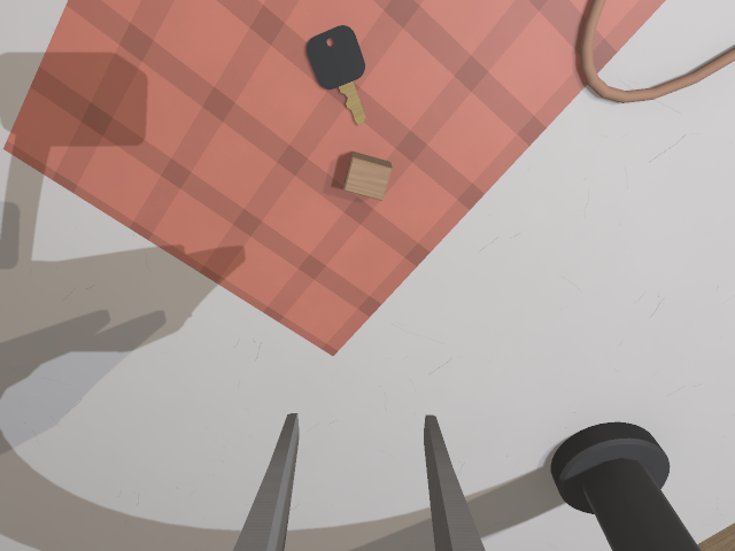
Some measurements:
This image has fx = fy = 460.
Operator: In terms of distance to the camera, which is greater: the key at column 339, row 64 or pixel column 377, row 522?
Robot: pixel column 377, row 522
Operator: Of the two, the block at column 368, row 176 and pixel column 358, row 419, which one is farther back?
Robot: pixel column 358, row 419
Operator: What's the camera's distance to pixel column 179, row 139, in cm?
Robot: 27.1
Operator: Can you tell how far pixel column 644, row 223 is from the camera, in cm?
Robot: 29.7
